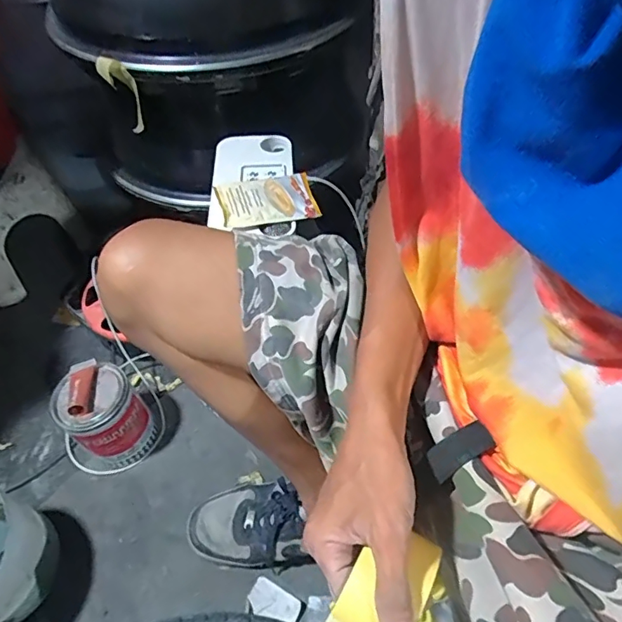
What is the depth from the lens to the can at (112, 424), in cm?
73.6
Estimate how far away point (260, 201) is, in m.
0.560
